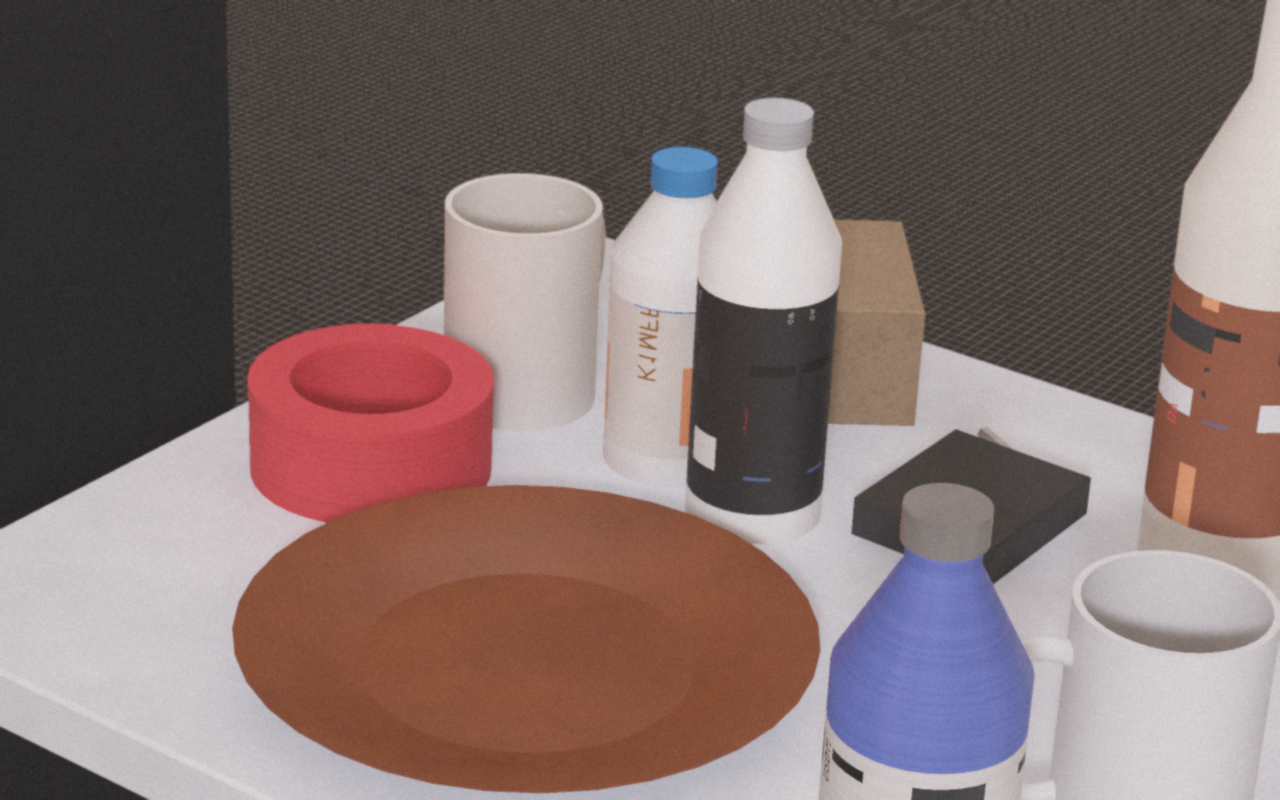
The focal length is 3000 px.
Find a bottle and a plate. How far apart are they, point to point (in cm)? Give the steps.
Bottle: at (656, 322), depth ≈ 138.2 cm
Plate: at (526, 639), depth ≈ 128.6 cm
Offset in the image plane ≈ 14.9 cm
Depth offset = 138.2 - 128.6 = 9.6 cm
Distance = √(offset in the image plane² + depth offset²) = √(14.9² + 9.6²) = 17.7 cm
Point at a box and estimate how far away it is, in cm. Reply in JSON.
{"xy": [995, 471], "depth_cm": 140.3}
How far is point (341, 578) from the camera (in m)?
1.309
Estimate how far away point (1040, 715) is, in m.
1.256
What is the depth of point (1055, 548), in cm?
138.3
